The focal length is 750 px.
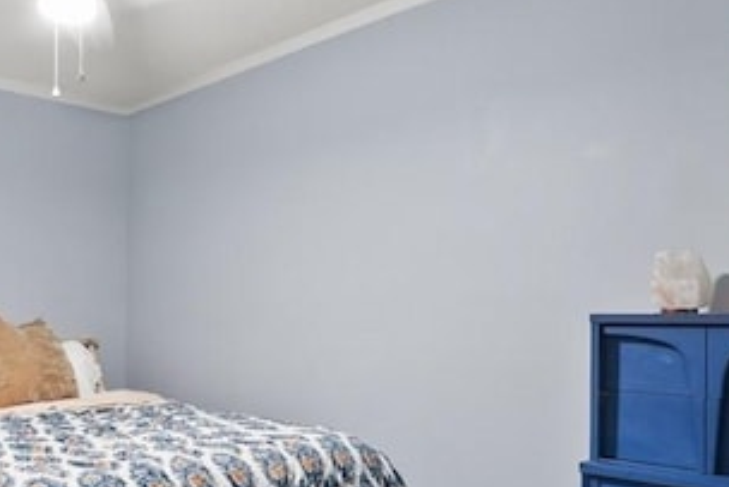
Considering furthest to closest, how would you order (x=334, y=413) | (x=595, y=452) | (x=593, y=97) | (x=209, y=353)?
(x=209, y=353), (x=334, y=413), (x=593, y=97), (x=595, y=452)

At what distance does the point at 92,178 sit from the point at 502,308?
2.68 m

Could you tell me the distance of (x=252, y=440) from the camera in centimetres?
248

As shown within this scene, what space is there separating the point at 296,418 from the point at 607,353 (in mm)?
1764

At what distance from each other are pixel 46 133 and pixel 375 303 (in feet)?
7.41

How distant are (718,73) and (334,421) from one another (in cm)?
191

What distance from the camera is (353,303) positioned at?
335 cm

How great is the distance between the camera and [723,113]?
2.51 m

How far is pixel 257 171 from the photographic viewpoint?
3.85 metres

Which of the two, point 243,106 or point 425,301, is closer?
point 425,301

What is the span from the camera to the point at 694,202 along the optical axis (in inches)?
99.6

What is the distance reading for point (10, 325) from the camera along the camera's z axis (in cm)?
360

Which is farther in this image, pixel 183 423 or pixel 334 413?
pixel 334 413

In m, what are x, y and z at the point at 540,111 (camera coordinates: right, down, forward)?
(0.60, -0.45, 2.91)

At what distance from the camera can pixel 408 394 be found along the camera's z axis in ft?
10.3

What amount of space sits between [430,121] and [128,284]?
89.3 inches

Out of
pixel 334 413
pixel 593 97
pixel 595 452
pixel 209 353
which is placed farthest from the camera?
pixel 209 353

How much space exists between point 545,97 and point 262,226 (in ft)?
4.89

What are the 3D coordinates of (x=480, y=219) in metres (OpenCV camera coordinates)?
(0.42, -0.08, 3.01)

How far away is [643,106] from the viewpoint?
2681 millimetres

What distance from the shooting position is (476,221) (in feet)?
9.89

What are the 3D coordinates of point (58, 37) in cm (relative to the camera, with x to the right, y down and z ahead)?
(-144, -97, 349)

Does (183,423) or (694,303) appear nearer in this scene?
(694,303)
